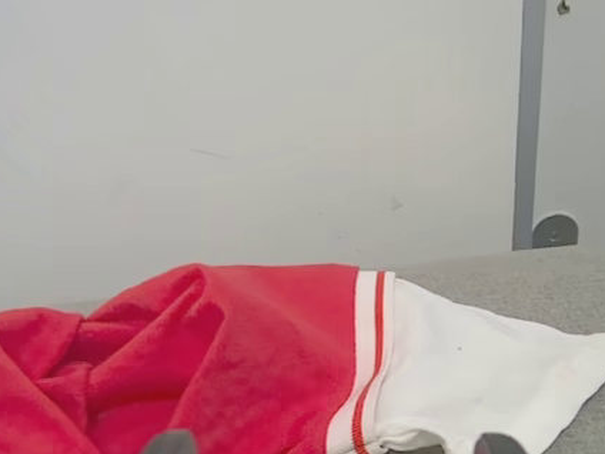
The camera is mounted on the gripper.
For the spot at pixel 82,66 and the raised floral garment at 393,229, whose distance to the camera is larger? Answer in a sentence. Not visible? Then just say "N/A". N/A
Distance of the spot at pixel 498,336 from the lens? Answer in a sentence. The estimated depth of the spot at pixel 498,336 from the camera is 29.8 cm.
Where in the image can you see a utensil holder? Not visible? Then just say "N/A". N/A
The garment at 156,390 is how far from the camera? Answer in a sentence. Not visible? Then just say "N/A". The image puts the garment at 156,390 at a depth of 25.1 cm.
